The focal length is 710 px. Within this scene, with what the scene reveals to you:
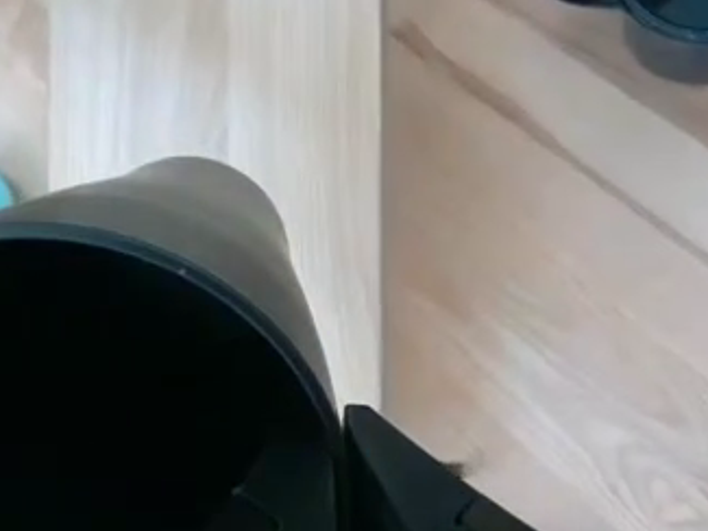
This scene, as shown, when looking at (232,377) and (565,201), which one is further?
(565,201)

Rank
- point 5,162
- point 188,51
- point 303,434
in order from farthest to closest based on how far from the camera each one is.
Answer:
point 5,162 > point 188,51 > point 303,434

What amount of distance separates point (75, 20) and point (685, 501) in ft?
1.387

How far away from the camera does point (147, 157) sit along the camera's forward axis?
1.179 feet

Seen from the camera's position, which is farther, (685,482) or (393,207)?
(393,207)

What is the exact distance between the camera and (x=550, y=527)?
41.5 cm

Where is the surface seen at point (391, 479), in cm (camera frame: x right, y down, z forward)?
(0.4, 2.4, 7.9)

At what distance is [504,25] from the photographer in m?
0.446

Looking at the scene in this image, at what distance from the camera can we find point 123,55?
0.369 metres

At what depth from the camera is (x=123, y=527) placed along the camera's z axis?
129mm

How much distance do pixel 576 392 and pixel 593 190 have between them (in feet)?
0.379

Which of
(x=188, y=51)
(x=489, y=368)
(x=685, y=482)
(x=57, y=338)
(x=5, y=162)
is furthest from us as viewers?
(x=5, y=162)

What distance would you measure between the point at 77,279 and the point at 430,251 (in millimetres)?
327

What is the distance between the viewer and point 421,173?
1.503 ft

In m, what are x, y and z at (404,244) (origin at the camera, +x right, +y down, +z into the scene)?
(0.030, -0.012, 0.459)

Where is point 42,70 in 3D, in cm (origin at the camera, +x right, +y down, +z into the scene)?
(-26.6, -16.6, 58.6)

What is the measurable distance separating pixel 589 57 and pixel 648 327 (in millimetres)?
156

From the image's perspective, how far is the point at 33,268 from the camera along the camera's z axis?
13.0 centimetres

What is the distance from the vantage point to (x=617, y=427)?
0.406 metres

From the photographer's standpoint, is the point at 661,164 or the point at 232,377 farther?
the point at 661,164

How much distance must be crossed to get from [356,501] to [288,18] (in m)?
0.288

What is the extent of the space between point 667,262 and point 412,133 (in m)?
0.167

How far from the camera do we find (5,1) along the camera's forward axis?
0.608 metres
